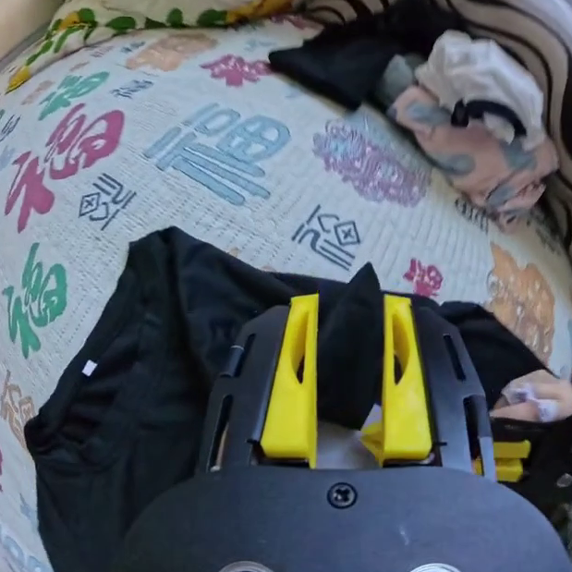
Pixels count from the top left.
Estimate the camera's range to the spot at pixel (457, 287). ~0.249 m
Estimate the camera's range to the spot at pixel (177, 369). ~0.189 m
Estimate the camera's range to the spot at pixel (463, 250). ~0.267 m
